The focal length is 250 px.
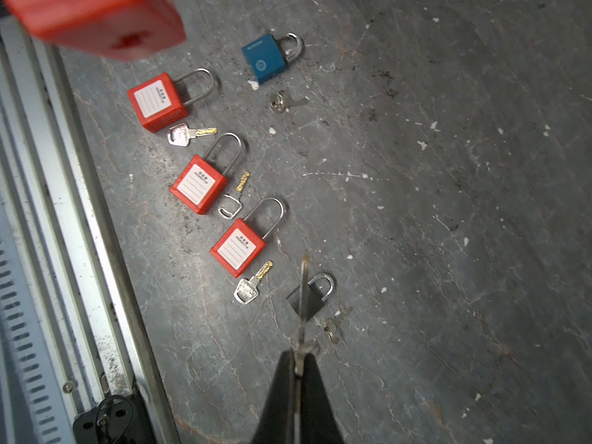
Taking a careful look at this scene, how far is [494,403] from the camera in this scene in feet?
0.91

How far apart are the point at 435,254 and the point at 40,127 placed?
45.4 centimetres

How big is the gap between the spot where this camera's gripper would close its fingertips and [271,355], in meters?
0.20

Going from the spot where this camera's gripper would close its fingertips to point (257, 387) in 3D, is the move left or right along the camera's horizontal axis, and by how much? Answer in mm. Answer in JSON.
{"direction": "left", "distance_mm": 42}

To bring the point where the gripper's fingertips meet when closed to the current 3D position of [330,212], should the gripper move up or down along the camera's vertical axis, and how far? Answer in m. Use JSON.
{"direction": "up", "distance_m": 0.060}

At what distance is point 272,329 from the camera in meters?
0.28

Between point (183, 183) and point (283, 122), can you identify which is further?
point (283, 122)

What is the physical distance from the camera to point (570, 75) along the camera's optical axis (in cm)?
28.2

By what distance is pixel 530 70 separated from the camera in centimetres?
28.2

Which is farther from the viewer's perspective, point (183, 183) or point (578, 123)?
point (578, 123)

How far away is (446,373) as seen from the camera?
0.28 metres

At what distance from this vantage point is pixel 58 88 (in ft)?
0.91

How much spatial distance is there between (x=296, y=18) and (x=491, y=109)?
0.784 feet

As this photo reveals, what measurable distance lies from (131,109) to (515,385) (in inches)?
20.24

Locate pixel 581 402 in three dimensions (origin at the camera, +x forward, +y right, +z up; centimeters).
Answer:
(27.9, 32.1, -18.9)

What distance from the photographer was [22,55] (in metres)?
0.28

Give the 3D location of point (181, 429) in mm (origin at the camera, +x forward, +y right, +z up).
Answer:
(273, -124, -212)

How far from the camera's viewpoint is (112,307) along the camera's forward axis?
28.1cm

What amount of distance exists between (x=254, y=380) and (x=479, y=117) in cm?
37.1

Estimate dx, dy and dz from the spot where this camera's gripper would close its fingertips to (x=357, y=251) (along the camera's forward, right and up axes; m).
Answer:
(0.183, 0.069, 0.019)

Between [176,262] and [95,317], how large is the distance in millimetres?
104

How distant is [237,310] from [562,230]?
1.229ft

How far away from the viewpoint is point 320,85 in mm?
279

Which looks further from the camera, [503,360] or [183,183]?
[503,360]

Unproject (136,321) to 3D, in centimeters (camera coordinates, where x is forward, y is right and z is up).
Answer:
(27.6, -17.5, -10.3)
